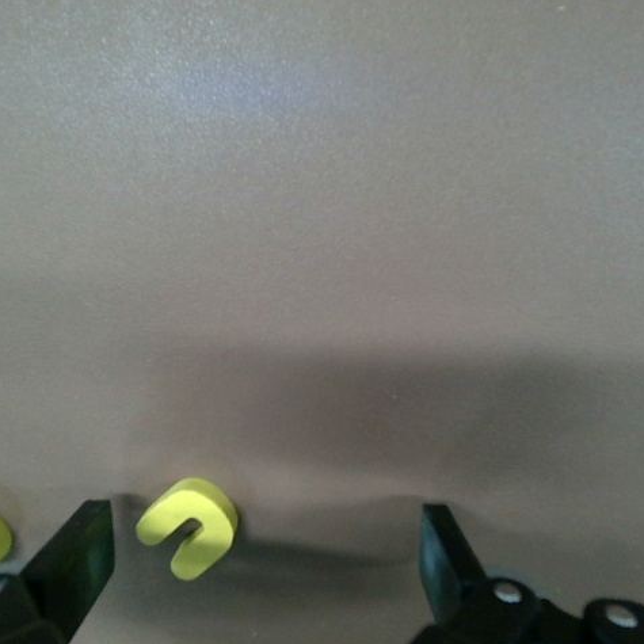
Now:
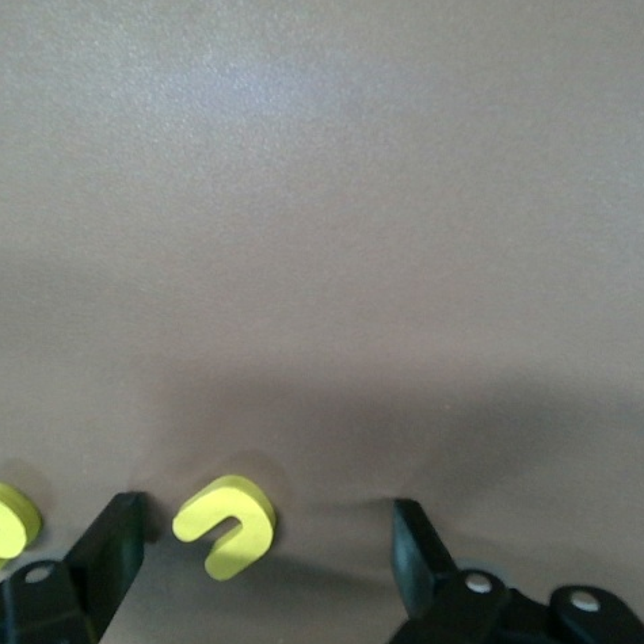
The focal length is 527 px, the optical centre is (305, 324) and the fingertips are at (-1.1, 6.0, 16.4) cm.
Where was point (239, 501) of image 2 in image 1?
[199, 503]
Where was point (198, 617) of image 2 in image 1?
[176, 613]
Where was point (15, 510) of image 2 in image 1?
out of view
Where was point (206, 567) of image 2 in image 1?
[172, 568]
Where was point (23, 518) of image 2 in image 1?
out of view
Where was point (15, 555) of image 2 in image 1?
out of view
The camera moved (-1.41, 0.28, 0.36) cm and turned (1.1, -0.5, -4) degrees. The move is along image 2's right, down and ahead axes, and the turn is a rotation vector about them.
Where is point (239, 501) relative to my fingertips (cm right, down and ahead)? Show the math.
Match in image 1: (199, 503)
Lens distortion: small
With the camera's turn undone = (199, 503) rotated by (-1.1, 0.5, 4) degrees = (190, 506)
Parallax in x = 190 - 239 = -49 px
Pixels from centre = 190 - 305 = -115 px
Depth = (focal length * move right - pixels from centre * move ahead) / parallax = (527 * (-1.41) - (-115) * 0.36) / (-49) = (-743.07 - (-41.4)) / (-49) = -701.67 / (-49) = 14.3 cm
Right of the camera = (x - centre x) * depth / focal length = (239 - 305) * 14.3 / 527 = -1.8 cm
Down from the camera = (y - centre y) * depth / focal length = (501 - 324) * 14.3 / 527 = 4.8 cm
From the fingertips = (right, down, depth) - fingertips = (-1.8, 4.8, 14.3) - (-1.1, 6.0, 16.4) = (-0.7, -1.2, -2.1) cm
Between the fingers? maybe
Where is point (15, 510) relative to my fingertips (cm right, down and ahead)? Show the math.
Match in image 1: out of view, so can't triangulate
Estimated depth ~ 14.8 cm
Right of the camera ~ -8.3 cm
Down from the camera ~ 5.3 cm
From the fingertips = (right, down, depth) - fingertips = (-8.3, 5.3, 14.8) - (-1.1, 6.0, 16.4) = (-7.2, -0.7, -1.6) cm
Between the fingers? no
